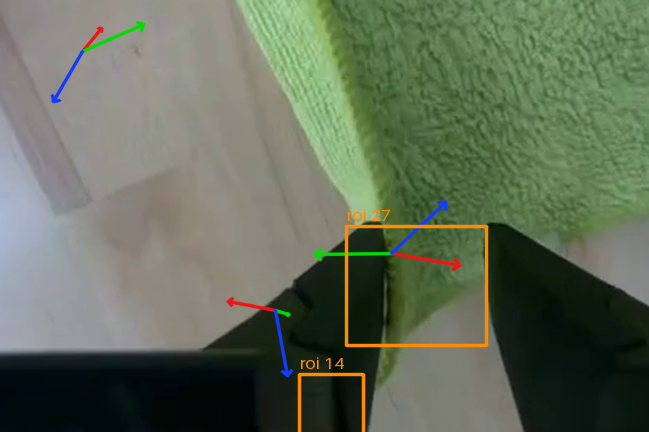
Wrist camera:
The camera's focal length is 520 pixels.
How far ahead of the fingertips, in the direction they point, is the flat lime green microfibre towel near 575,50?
20mm
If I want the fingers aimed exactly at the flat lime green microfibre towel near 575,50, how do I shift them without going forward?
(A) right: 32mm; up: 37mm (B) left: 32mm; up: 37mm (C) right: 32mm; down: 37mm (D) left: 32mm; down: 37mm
A
